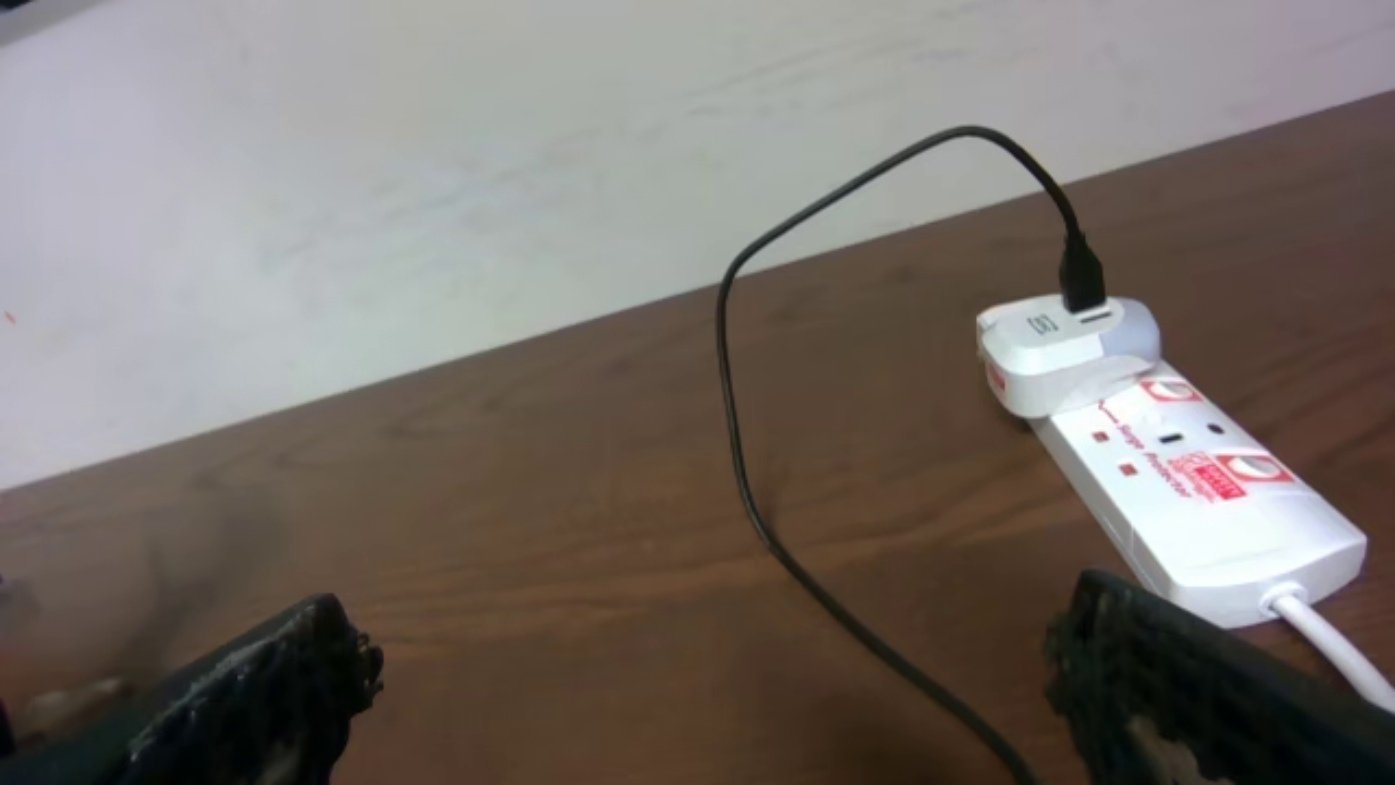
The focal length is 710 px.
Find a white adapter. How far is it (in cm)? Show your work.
Position in the image: (1062, 358)
Endpoints: (1057, 296), (1084, 404)
Apparent size = √((1084 - 1057)² + (404 - 296)²) = 111 px
Physical size ≈ 5.1 cm
Distance = focal length × physical size / apparent size = 710 × 5.1 / 111 = 32.6 cm
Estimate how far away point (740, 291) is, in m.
0.585
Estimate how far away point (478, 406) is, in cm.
55.9
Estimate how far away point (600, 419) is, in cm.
48.3
